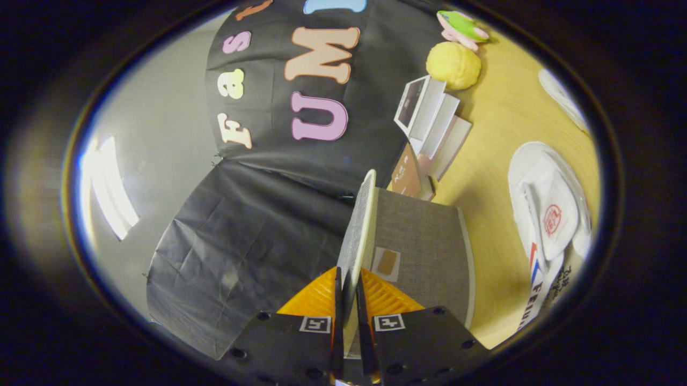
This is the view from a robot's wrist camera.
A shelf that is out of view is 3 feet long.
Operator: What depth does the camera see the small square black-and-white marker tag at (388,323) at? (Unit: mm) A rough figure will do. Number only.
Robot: 56
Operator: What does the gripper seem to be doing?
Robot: Gripping the edge of a grey fabric-like item
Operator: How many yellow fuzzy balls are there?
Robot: Just one
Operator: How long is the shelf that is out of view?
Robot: The shelf is 3 feet long.
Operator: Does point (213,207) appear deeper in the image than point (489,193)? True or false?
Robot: true
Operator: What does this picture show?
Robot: A gripper with orange fingers is at a grey fabric-like box or panel on a wooden surface, with black sheeting covered in colourful letters, a yellow fuzzy ball and white items around it.
